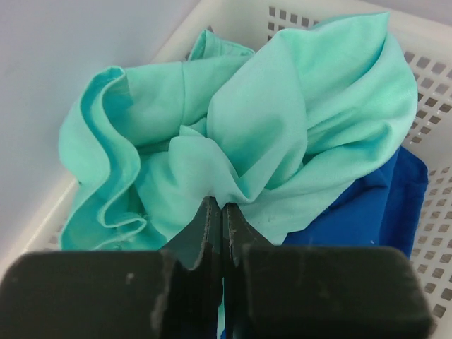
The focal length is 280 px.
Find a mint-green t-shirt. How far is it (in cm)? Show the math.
Pixel: (282, 120)
Endpoints: (60, 156), (413, 119)
Size in pixels = √((413 − 60)² + (156 − 119)²) = 355 px
Physical size ≈ 21.5 cm
Distance from the camera = focal length × physical size / size in pixels = 280 × 21.5 / 355 = 17.0 cm
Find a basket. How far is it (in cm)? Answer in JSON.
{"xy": [438, 141], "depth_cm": 22.1}
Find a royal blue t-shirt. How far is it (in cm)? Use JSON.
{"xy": [367, 212], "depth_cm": 17.8}
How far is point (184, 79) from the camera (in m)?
0.20
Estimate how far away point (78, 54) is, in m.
0.18
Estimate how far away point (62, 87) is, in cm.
17.8
